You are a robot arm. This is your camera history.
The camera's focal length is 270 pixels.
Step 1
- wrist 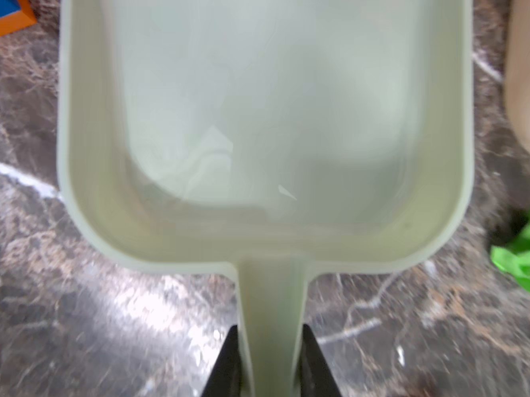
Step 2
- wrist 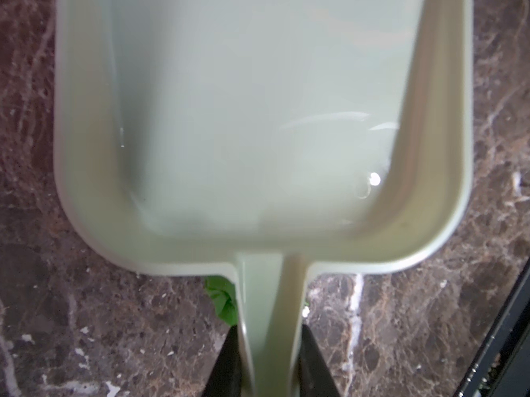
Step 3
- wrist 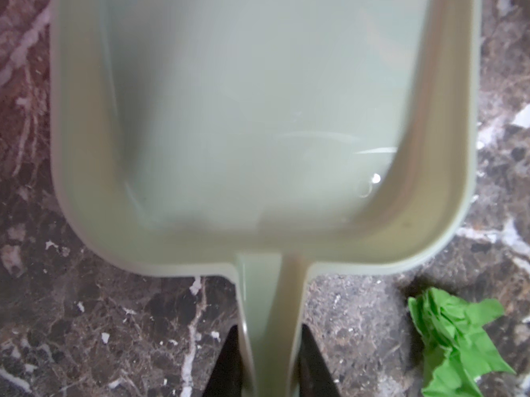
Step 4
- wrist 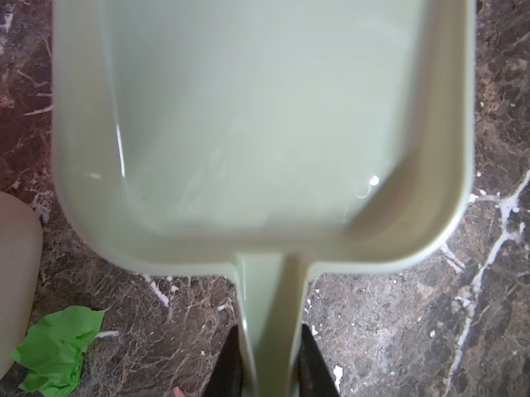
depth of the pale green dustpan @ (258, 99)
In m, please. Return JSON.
{"estimate_m": 0.089}
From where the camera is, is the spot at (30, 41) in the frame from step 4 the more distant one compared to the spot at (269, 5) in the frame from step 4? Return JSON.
{"estimate": true}
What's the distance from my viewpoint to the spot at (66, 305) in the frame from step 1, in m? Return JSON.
{"estimate_m": 0.136}
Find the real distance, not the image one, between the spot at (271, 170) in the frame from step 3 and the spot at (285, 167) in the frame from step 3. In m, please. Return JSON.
{"estimate_m": 0.005}
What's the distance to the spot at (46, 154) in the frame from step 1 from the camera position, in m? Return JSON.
{"estimate_m": 0.132}
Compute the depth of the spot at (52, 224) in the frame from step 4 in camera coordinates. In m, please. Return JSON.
{"estimate_m": 0.276}
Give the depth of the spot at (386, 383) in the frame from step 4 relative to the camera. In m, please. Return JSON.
{"estimate_m": 0.245}
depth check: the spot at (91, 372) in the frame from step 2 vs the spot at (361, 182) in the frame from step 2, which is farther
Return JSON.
{"estimate": "spot at (91, 372) in the frame from step 2"}
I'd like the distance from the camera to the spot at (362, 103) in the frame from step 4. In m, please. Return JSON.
{"estimate_m": 0.088}
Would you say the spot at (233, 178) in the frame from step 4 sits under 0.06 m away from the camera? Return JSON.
{"estimate": false}
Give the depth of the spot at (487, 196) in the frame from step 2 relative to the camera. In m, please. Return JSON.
{"estimate_m": 0.124}
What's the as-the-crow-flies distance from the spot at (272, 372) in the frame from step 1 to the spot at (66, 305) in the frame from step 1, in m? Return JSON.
{"estimate_m": 0.116}
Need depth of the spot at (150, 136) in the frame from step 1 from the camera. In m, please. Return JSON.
{"estimate_m": 0.101}
